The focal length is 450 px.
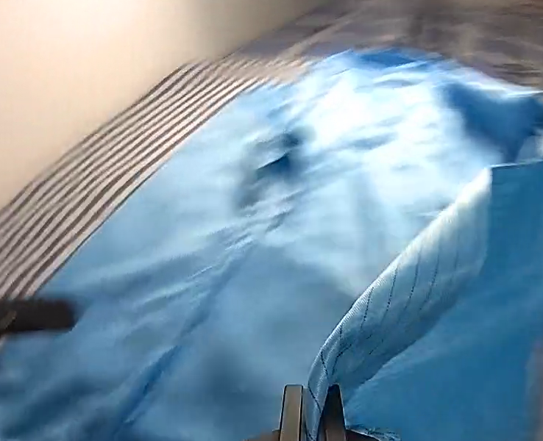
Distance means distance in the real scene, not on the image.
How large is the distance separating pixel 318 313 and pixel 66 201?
15.02 inches

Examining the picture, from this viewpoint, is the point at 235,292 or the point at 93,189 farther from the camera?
the point at 93,189

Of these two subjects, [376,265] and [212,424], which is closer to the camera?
[212,424]

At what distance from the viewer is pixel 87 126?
0.704 m

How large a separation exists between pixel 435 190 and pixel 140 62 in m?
0.569

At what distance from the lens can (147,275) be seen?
1.391ft

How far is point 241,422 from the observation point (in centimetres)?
29.6

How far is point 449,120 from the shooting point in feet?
1.764

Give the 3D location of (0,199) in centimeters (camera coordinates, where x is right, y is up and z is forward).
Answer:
(-39.9, 4.3, 59.2)

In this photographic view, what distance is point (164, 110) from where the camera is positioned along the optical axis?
708mm

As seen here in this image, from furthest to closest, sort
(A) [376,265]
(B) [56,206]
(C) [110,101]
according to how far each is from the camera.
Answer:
(C) [110,101] > (B) [56,206] > (A) [376,265]

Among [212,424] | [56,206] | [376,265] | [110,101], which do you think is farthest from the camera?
[110,101]

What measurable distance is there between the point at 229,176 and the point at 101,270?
0.174m

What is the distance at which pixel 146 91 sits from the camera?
0.792m

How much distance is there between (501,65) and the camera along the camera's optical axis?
740mm

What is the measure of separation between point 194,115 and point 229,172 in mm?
195

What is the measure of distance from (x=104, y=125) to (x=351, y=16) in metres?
0.666

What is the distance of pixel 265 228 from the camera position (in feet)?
1.449

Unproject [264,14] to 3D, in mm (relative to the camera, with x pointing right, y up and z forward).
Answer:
(-24, 493, 1016)

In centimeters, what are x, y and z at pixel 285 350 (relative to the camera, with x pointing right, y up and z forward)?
(1.0, -9.8, 33.8)

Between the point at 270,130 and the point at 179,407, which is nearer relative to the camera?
the point at 179,407

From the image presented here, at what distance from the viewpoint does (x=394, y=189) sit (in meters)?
0.460

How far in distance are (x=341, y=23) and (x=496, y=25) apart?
371 mm
